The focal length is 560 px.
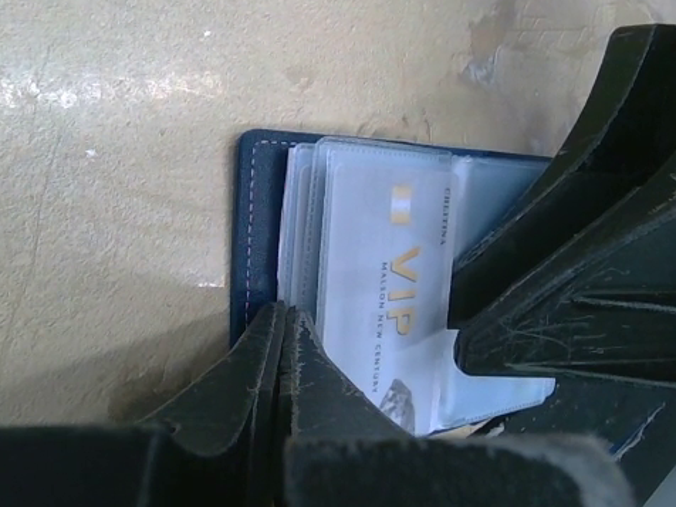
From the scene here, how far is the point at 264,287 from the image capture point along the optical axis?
0.147m

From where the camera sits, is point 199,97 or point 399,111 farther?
point 399,111

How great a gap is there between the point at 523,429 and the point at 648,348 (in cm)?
10.0

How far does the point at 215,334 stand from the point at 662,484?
336 mm

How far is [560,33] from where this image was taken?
0.240 meters

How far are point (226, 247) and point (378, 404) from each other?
68 millimetres

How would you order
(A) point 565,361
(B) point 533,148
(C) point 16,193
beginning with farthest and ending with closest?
(B) point 533,148 > (A) point 565,361 > (C) point 16,193

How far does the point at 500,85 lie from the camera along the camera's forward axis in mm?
214

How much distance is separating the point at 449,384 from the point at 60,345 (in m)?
0.123

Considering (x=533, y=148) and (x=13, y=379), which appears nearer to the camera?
(x=13, y=379)

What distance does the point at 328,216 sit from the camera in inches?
5.75

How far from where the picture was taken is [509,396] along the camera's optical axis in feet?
0.708

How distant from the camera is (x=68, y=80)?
113 millimetres

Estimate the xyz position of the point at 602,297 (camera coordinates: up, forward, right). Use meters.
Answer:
(-0.012, 0.153, 0.072)

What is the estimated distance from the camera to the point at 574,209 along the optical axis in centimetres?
18.0

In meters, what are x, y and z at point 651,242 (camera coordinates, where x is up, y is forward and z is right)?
(0.003, 0.151, 0.084)

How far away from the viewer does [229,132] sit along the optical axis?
140mm

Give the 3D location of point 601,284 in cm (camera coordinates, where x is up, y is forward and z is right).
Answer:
(-0.8, 15.4, 7.2)

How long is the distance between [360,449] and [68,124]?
0.107 metres

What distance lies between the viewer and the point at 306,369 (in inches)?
3.90

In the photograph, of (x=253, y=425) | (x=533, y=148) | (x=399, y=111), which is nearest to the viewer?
(x=253, y=425)

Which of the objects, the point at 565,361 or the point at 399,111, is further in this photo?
the point at 399,111

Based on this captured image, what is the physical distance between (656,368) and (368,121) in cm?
10.9
